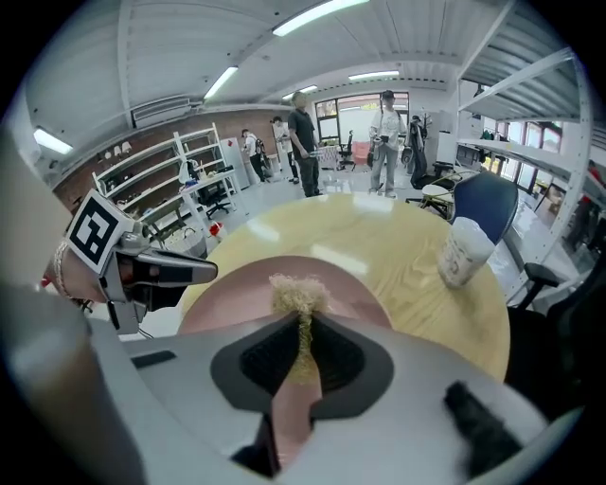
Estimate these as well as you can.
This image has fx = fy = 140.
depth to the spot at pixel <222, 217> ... 2504 millimeters
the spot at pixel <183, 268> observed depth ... 136 millimeters
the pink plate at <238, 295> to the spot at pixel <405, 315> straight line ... 234 millimeters
